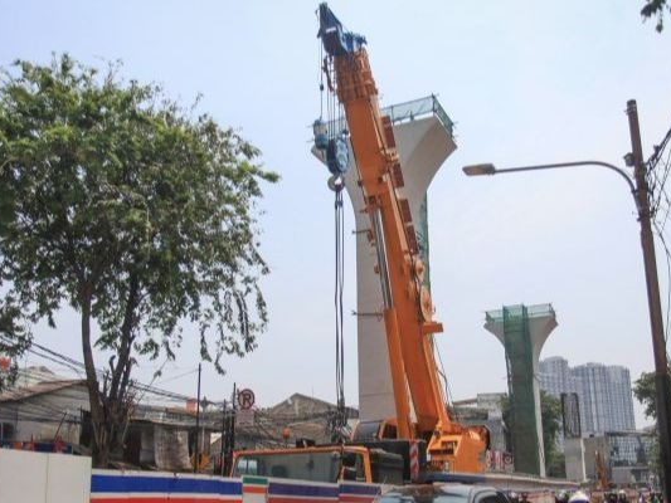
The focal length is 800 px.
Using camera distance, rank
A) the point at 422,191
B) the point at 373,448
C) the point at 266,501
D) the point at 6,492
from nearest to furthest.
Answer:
the point at 6,492
the point at 266,501
the point at 373,448
the point at 422,191

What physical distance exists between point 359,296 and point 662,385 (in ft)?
92.9

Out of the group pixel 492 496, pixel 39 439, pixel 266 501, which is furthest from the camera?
pixel 39 439

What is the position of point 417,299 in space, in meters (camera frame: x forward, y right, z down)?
(18.83, 1.91, 1.13)

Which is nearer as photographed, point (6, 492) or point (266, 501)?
point (6, 492)

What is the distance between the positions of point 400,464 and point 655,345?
6310mm

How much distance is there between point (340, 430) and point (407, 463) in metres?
1.56

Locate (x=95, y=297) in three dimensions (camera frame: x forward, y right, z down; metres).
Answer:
(21.66, -6.55, 1.25)

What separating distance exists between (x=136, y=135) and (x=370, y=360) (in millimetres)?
22604

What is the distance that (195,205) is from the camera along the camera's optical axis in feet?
68.9

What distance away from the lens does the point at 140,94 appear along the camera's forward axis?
69.8 ft

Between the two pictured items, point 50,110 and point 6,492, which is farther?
point 50,110

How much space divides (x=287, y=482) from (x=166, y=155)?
10663 millimetres

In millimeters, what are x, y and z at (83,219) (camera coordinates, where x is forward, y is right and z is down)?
(18625, -5901, -753)

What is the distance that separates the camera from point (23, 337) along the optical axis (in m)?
20.8

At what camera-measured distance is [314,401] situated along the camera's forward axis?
5489cm

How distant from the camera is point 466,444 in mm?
18308

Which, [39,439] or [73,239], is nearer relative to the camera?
[73,239]

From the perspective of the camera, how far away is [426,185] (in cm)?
4230

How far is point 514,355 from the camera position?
190 feet

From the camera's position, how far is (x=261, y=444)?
38635 millimetres

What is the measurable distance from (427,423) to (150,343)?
27.9 feet

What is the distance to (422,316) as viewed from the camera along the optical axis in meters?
18.7
